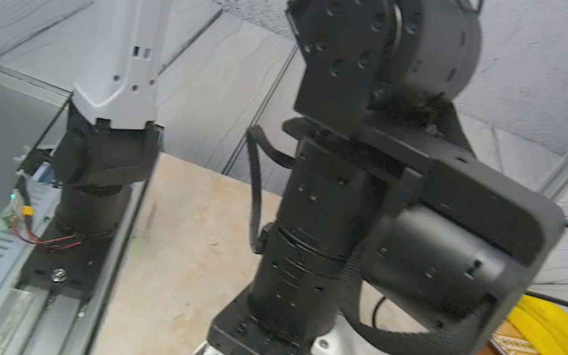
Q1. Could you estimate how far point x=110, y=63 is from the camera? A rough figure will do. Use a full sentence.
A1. Point x=110, y=63 lies at roughly 36 cm from the camera.

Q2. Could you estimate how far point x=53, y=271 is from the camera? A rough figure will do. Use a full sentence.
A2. Point x=53, y=271 lies at roughly 38 cm from the camera.

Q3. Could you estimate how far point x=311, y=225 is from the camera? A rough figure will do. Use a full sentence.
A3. Point x=311, y=225 lies at roughly 22 cm from the camera.

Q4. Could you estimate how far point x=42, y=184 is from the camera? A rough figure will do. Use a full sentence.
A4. Point x=42, y=184 lies at roughly 47 cm from the camera.

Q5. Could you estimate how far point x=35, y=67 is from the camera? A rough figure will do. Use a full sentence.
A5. Point x=35, y=67 lies at roughly 66 cm from the camera.

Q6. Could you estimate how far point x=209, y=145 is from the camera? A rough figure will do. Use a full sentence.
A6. Point x=209, y=145 lies at roughly 71 cm from the camera.

